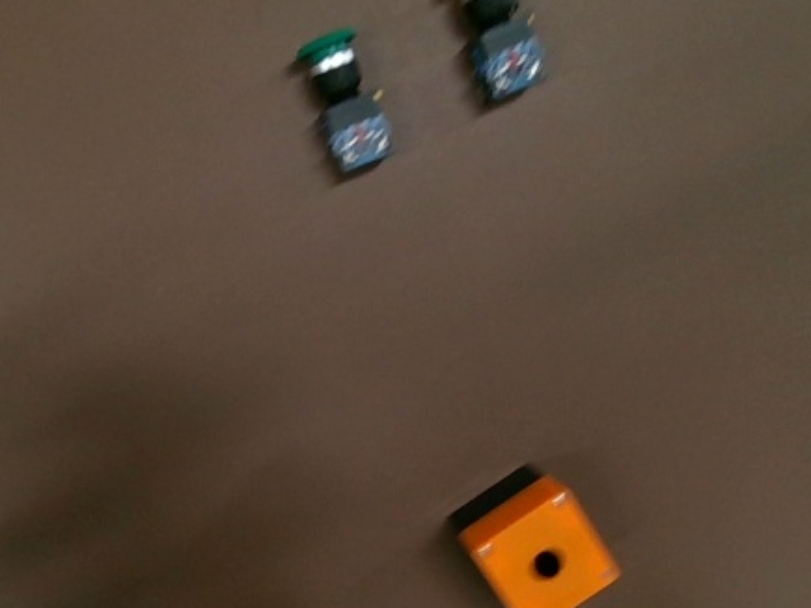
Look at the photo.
What does the orange box measure across?
A) 24 cm
B) 8 cm
C) 13 cm

B

distance from camera to the orange box?
A) 144 cm
B) 251 cm
C) 82 cm
D) 47 cm

D

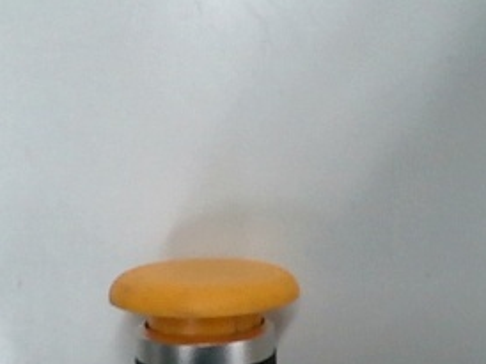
distance from camera to the yellow cap?
A) 7 cm
B) 2 cm
C) 13 cm
D) 3 cm

C

